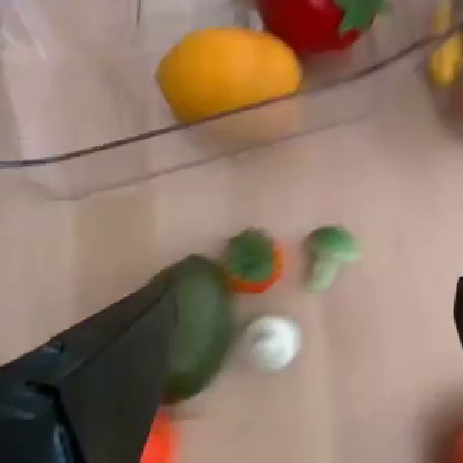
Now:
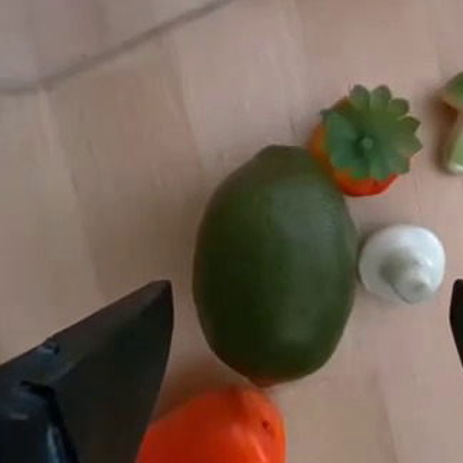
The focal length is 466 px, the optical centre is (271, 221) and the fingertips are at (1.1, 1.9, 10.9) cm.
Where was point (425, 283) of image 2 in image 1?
[286, 356]
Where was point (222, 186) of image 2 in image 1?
[160, 273]
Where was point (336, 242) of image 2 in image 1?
[221, 317]
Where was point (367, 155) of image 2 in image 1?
[247, 267]
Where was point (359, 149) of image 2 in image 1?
[243, 263]
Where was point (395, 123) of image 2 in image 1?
[267, 251]
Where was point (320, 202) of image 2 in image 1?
[214, 291]
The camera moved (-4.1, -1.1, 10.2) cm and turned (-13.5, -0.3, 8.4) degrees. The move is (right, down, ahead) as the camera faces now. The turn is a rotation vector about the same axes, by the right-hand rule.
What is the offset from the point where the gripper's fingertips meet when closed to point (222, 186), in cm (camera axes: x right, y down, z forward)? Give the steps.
Match in image 1: (160, 273)
Lens distortion: small
Corrected for the turn = (160, 273) rotated by (13.5, 0.3, -8.4) degrees = (164, 179)
Parallax in x = 164 - 222 = -58 px
Pixels from centre = 164 - 271 = -107 px
Depth = (focal length * move right - pixels from centre * move ahead) / parallax = (466 * (-4.1) - (-107) * 10.2) / (-58) = (-1910.6 - (-1091.4)) / (-58) = -819.2 / (-58) = 14.1 cm
Right of the camera = (x - centre x) * depth / focal length = (222 - 271) * 14.1 / 466 = -1.5 cm
Down from the camera = (y - centre y) * depth / focal length = (186 - 221) * 14.1 / 466 = -1.1 cm
Offset = (right, down, depth) - fingertips = (-1.5, -1.1, 14.1) - (1.1, 1.9, 10.9) = (-2.6, -3.0, 3.2) cm
Between the fingers? no
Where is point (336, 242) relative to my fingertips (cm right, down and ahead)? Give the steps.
Match in image 1: (221, 317)
Lens distortion: small
Corrected for the turn = (221, 317) rotated by (13.5, 0.3, -8.4) degrees = (231, 212)
Parallax in x = 231 - 336 = -105 px
Pixels from centre = 231 - 271 = -40 px
Depth = (focal length * move right - pixels from centre * move ahead) / parallax = (466 * (-4.1) - (-40) * 10.2) / (-105) = (-1910.6 - (-408)) / (-105) = -1502.6 / (-105) = 14.3 cm
Right of the camera = (x - centre x) * depth / focal length = (336 - 271) * 14.3 / 466 = 2.0 cm
Down from the camera = (y - centre y) * depth / focal length = (242 - 221) * 14.3 / 466 = 0.6 cm
Offset = (right, down, depth) - fingertips = (2.0, 0.6, 14.3) - (1.1, 1.9, 10.9) = (0.9, -1.3, 3.4) cm
Between the fingers? no
